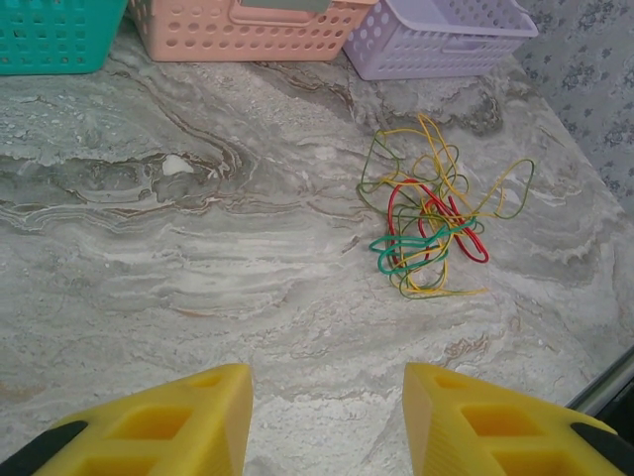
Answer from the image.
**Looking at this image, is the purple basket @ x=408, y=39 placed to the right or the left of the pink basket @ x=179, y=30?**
right

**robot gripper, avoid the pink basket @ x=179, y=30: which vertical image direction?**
down

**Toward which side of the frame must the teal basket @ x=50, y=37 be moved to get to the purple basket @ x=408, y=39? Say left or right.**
right

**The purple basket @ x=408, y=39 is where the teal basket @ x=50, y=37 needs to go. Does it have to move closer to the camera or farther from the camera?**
farther

